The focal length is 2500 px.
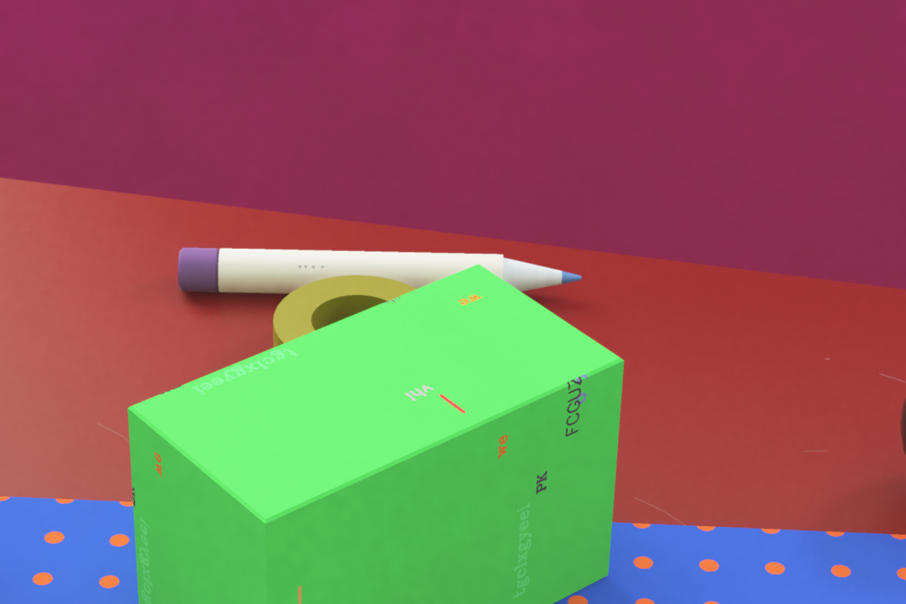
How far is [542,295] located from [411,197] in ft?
1.022

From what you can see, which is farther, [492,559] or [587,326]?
[587,326]

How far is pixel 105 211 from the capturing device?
0.963 m

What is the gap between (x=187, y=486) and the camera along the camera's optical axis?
2.276 ft

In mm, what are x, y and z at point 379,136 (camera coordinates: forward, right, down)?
(1208, -35, -80)

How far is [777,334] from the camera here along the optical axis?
0.901 meters

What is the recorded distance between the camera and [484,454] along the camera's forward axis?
0.711m

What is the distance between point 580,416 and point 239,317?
20.6 centimetres

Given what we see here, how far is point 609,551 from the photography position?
772 millimetres

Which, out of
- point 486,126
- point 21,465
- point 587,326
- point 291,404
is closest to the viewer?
point 291,404

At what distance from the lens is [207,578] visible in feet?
2.307

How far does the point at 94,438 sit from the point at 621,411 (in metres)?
0.179

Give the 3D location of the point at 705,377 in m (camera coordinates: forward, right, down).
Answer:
(0.877, 0.088, 0.026)

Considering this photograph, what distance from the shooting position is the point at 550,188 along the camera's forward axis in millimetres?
1204

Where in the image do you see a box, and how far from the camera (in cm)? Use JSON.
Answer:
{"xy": [386, 461], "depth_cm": 68.8}

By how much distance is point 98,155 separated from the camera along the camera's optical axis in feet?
4.086

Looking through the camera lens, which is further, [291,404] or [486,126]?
[486,126]

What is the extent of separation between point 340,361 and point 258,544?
0.252 feet
